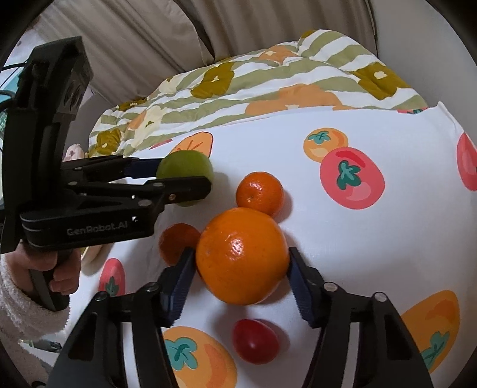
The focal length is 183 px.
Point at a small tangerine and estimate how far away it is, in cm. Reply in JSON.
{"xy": [260, 193], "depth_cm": 12.7}
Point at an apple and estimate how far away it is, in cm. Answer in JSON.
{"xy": [185, 167], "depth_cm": 14.1}
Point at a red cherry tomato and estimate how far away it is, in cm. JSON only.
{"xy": [255, 340], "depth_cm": 8.6}
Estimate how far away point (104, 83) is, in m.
0.982
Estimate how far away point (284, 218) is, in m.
0.143
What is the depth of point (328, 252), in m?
0.117
